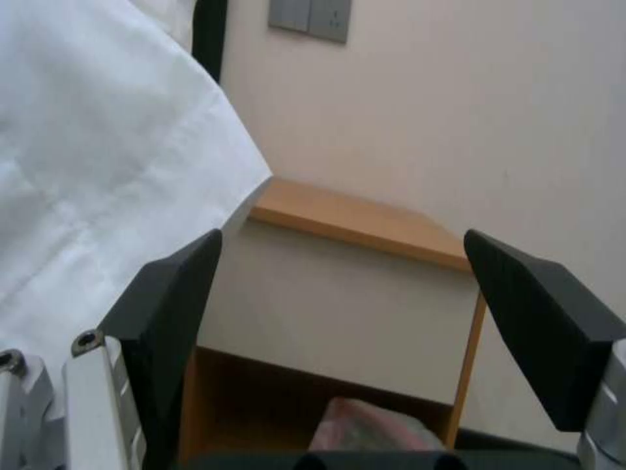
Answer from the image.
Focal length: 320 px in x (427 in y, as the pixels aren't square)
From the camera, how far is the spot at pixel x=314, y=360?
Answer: 430 mm
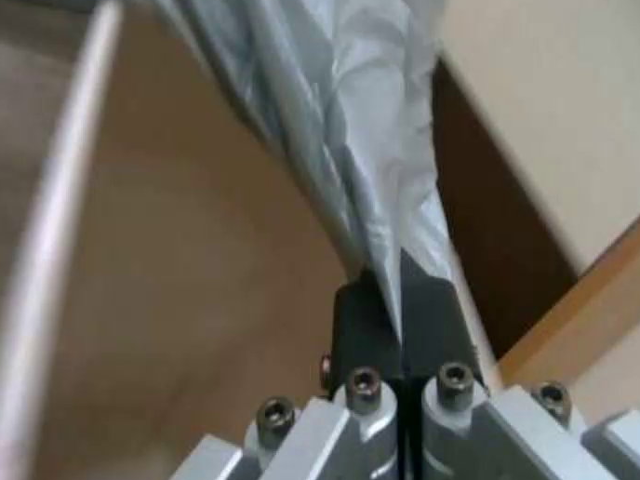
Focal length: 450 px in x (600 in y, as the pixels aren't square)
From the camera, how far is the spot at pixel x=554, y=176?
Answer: 317 mm
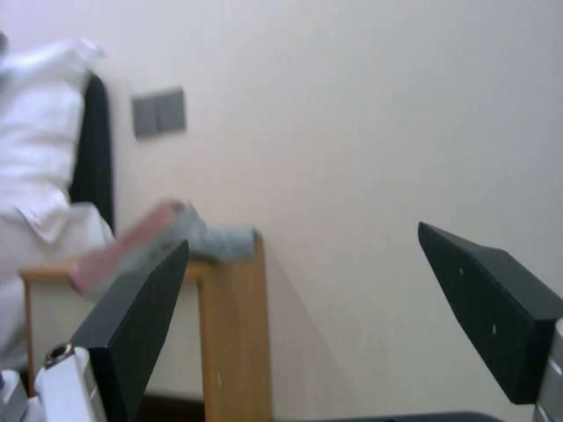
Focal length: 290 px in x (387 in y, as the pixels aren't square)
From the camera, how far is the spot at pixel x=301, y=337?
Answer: 763 mm
